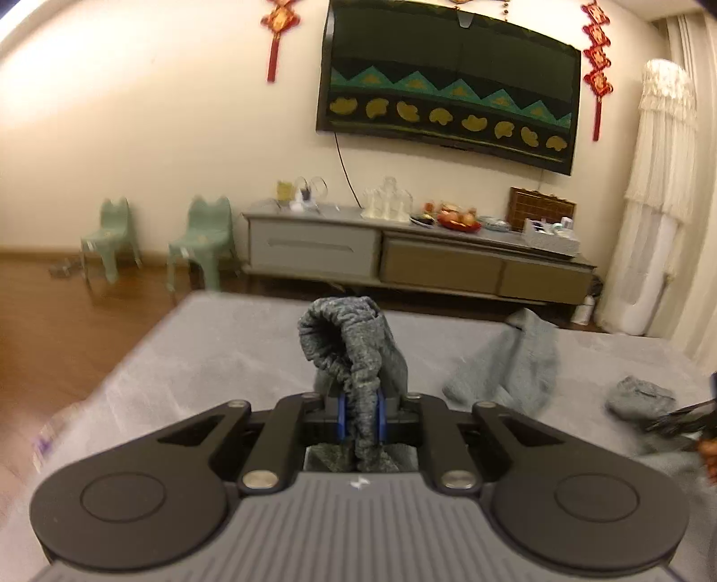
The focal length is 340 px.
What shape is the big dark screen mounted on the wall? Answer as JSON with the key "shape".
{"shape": "rectangular"}
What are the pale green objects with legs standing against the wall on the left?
They are small chairs.
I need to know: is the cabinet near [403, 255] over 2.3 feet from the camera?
Yes
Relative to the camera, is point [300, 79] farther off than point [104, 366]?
Yes
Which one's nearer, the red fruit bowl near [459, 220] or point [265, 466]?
point [265, 466]
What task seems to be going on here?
The gripper seems to be picking up or handling pieces of grey cloth on a large pale surface.
